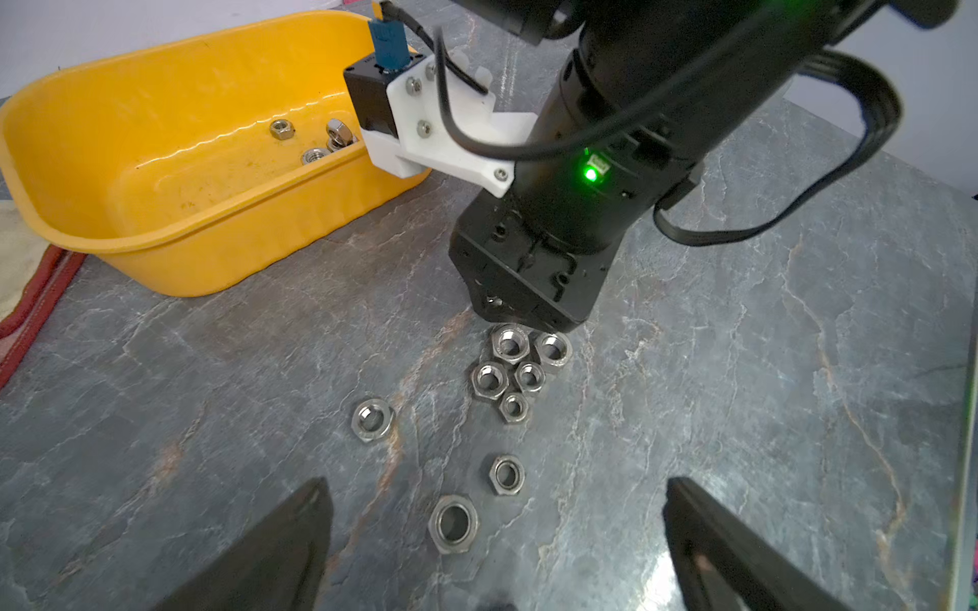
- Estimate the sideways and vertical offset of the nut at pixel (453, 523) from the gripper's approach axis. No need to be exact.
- 2 centimeters left, then 9 centimeters down
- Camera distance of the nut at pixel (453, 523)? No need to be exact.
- 18 centimeters
